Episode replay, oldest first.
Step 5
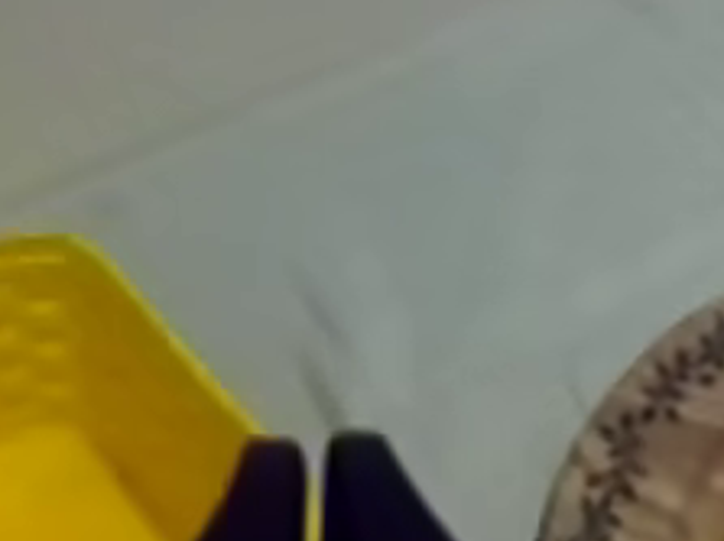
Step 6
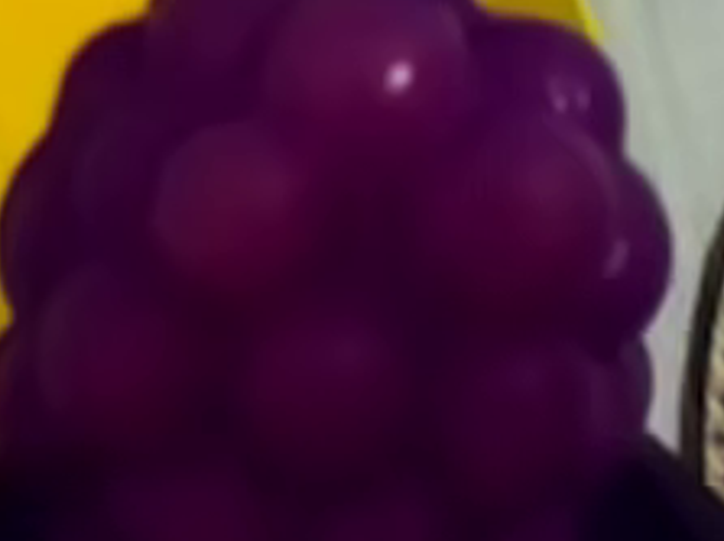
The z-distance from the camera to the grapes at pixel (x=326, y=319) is 0.104 meters.
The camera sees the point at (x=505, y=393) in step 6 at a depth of 0.106 meters.
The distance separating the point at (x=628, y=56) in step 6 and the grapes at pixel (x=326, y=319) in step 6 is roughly 0.331 meters.
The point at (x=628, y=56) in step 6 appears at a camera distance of 0.413 meters.
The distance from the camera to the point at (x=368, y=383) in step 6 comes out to 0.104 meters.
